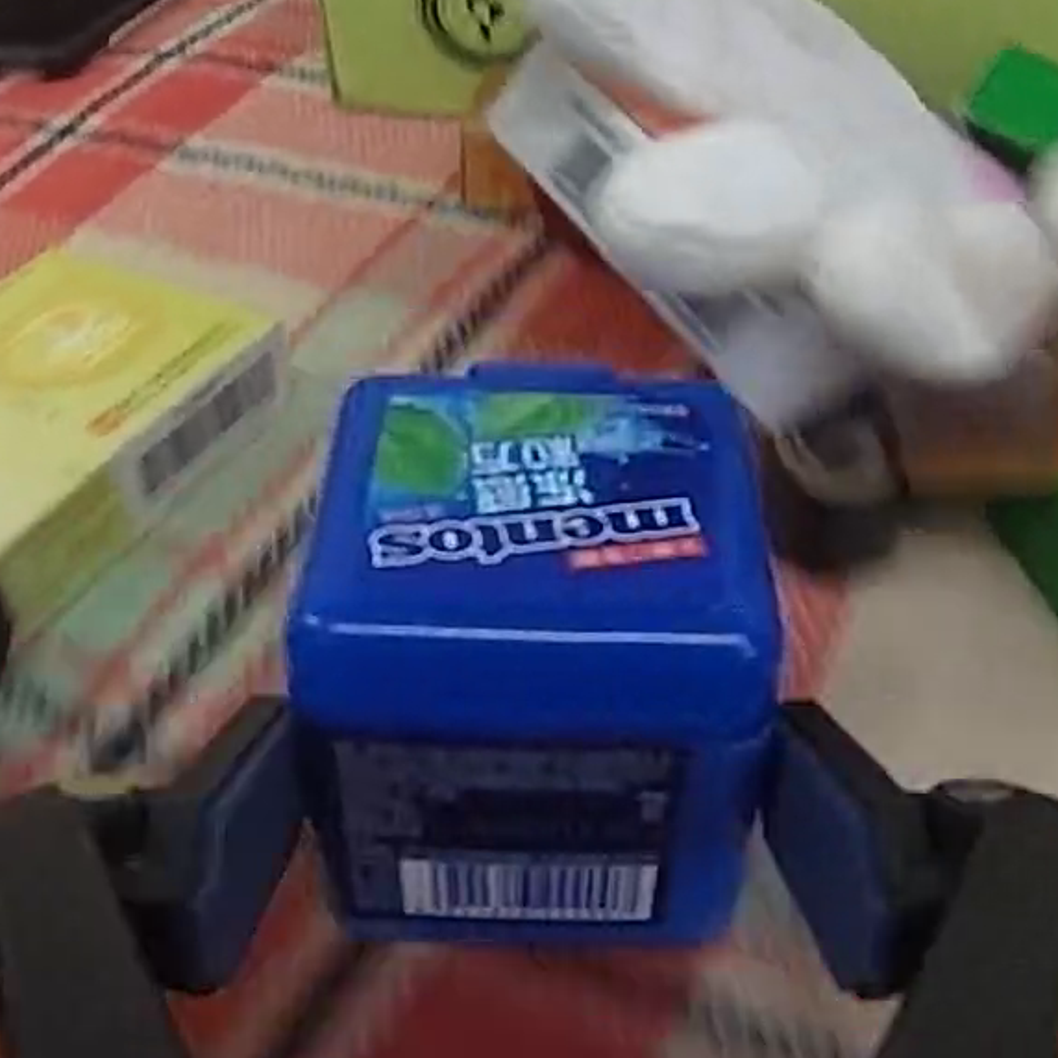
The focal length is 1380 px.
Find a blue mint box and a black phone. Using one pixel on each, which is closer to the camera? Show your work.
Blue mint box: pixel (539, 611), depth ≈ 11.4 cm
Black phone: pixel (56, 10), depth ≈ 42.6 cm
Compare the depths: 11.4 < 42.6
Closer to the camera: blue mint box
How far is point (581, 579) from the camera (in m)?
0.117
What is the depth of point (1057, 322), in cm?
19.3
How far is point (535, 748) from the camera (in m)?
0.116
